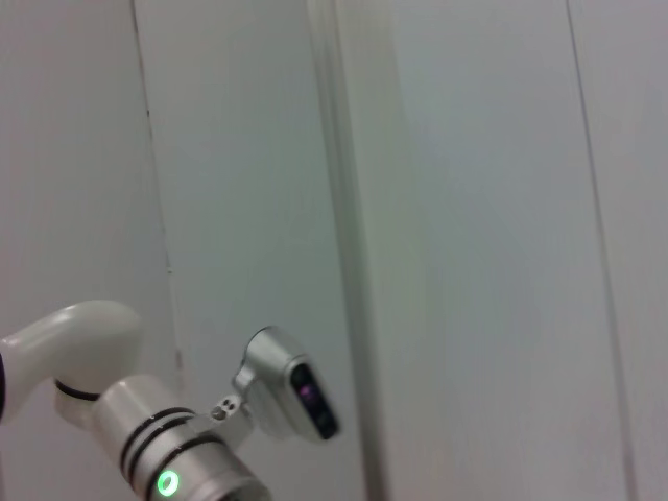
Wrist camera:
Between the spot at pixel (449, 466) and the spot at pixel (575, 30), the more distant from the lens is the spot at pixel (449, 466).
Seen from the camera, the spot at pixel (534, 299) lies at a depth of 674 millimetres.
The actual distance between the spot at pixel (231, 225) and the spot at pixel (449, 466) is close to 653 millimetres.
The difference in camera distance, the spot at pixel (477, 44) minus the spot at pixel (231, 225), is -604 millimetres.
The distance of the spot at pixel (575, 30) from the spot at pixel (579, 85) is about 47 millimetres.
